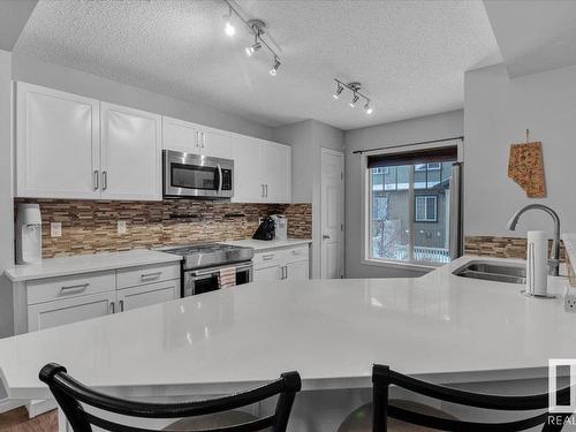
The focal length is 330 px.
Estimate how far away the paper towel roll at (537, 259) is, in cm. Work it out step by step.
Endpoints: (538, 230), (535, 296)
Physical size ≈ 28.5 cm
Size in pixels = √((538 - 535)² + (296 - 230)²) = 66 px
Depth = focal length × physical size / size in pixels = 330 × 28.5 / 66 = 142.5 cm
